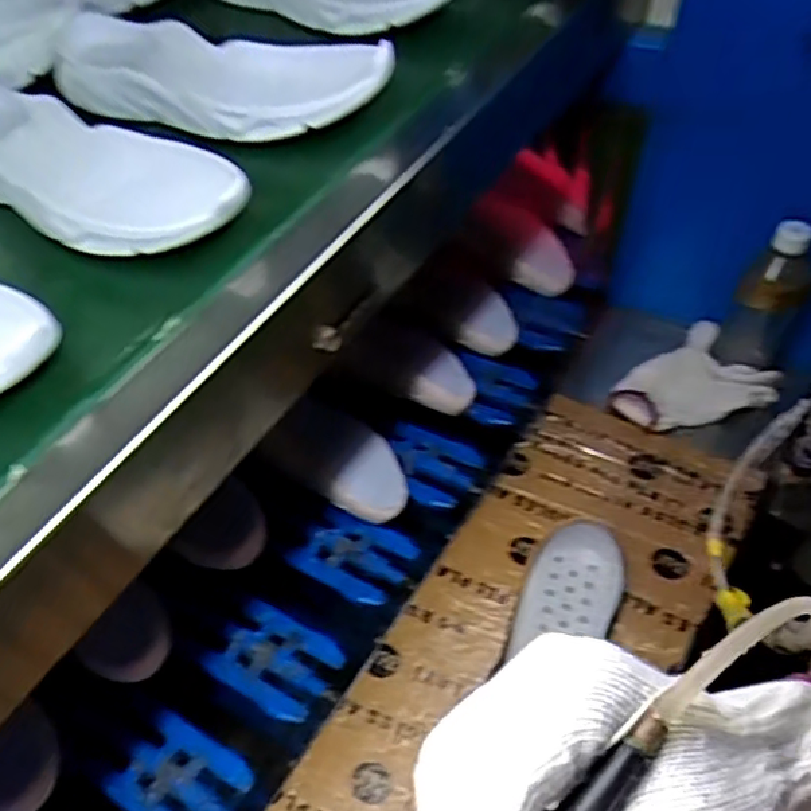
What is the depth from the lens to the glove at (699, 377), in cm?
77.3
